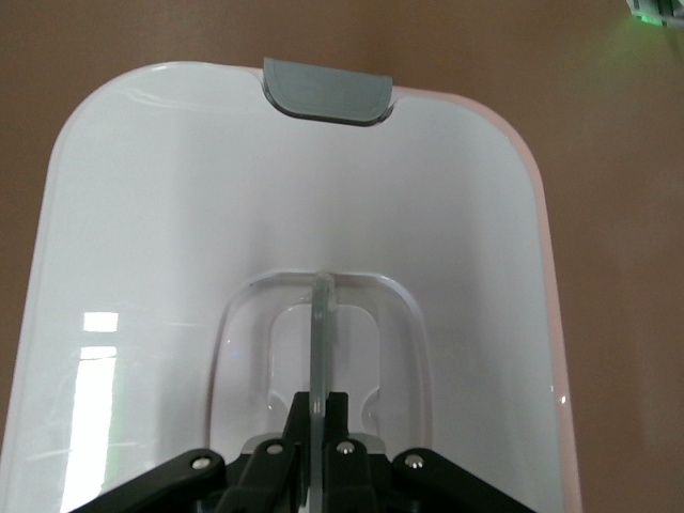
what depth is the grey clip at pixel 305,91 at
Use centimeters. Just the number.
21.6

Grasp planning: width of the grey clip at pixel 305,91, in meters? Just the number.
0.028

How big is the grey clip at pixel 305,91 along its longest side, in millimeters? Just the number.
66

